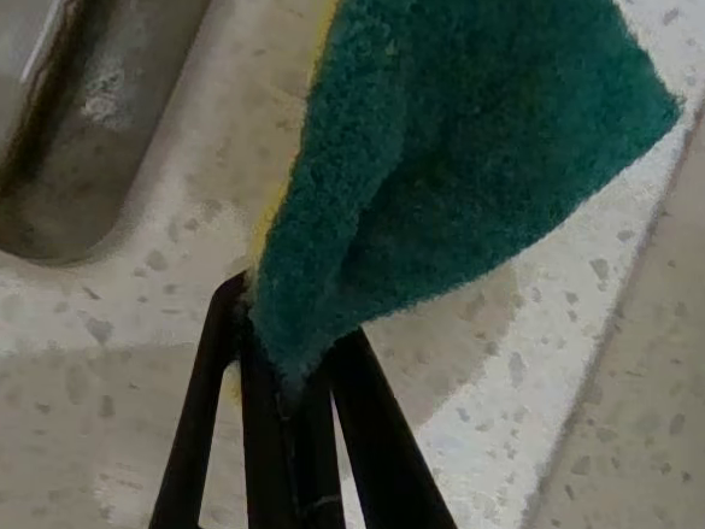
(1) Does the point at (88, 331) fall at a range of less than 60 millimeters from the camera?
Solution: No
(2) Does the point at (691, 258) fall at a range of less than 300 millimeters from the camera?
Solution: Yes
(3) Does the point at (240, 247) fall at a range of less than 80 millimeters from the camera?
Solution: No
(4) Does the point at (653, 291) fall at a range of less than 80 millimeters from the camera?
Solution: No
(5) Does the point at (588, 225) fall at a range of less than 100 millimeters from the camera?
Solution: No
